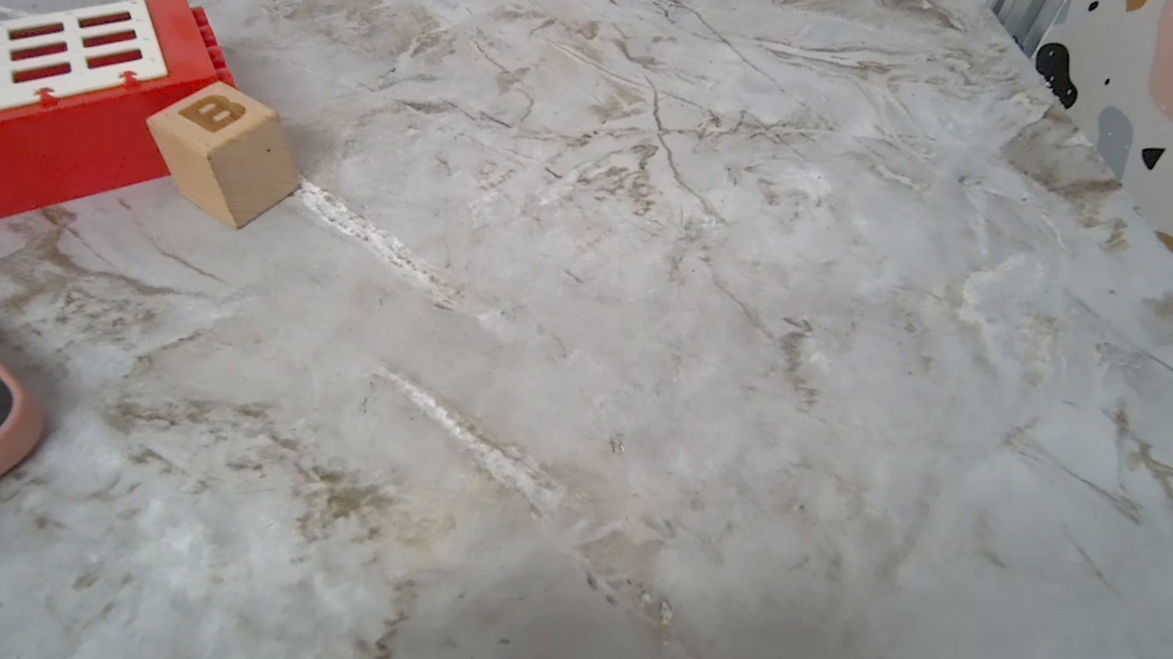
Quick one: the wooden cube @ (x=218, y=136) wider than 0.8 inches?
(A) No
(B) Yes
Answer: (B)
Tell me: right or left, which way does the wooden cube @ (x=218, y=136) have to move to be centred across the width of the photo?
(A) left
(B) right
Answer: (B)
